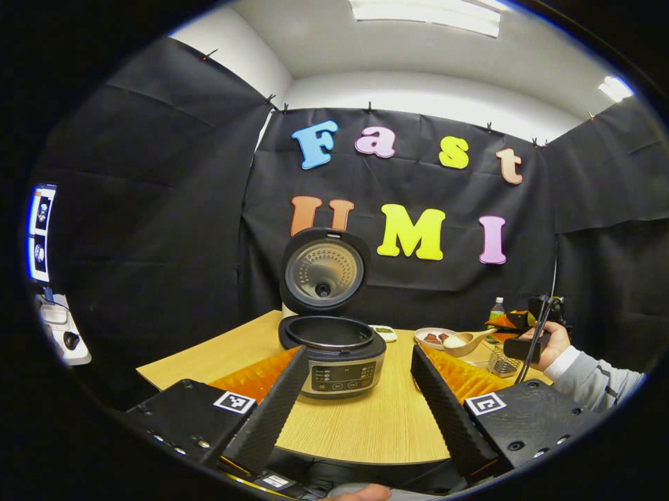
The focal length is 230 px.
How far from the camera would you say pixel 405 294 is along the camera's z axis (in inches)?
41.97

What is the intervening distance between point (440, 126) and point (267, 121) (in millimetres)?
1064

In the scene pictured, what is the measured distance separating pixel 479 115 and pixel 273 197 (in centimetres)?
152.4

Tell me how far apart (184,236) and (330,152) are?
890 mm

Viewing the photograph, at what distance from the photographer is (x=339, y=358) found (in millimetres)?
340

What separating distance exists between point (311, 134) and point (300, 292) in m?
1.051

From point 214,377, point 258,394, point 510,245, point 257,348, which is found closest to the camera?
point 258,394

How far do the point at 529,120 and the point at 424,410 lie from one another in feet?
7.235

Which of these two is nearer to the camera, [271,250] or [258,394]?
[258,394]

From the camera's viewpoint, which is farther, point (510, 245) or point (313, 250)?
point (510, 245)

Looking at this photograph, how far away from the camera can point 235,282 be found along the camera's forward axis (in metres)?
1.070

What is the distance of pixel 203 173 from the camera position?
827 mm

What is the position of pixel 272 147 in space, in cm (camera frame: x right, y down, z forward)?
(-38.2, -66.5, 112.3)

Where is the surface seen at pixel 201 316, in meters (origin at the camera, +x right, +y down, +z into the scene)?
(-0.647, 0.345, 0.871)

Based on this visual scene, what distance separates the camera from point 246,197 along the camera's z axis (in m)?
1.086

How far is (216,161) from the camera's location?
86.9 centimetres

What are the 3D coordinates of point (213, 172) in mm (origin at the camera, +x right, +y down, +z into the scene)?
(-582, -406, 872)

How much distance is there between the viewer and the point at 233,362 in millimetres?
452

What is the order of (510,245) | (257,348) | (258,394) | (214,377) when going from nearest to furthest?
(258,394), (214,377), (257,348), (510,245)

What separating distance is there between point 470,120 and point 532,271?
1.197m

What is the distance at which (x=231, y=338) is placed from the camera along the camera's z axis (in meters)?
0.590

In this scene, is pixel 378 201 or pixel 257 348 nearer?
pixel 257 348

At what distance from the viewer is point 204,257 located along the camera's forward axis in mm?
899
